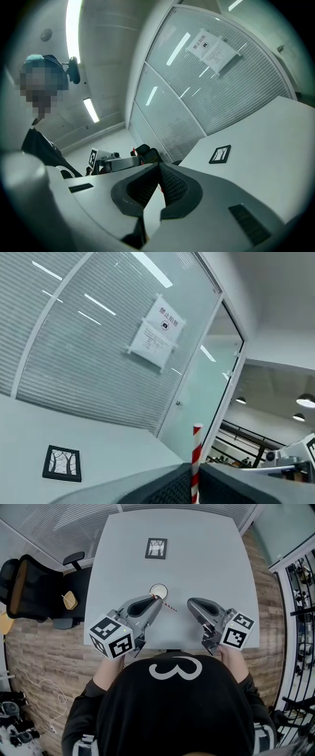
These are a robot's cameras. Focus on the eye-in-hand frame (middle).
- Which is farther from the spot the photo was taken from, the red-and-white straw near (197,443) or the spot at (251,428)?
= spot at (251,428)
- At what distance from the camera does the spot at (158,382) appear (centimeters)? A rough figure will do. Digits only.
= 118
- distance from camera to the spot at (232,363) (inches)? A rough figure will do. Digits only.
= 76
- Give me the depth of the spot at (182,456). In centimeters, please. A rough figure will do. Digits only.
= 173
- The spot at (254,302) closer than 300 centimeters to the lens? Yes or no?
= Yes
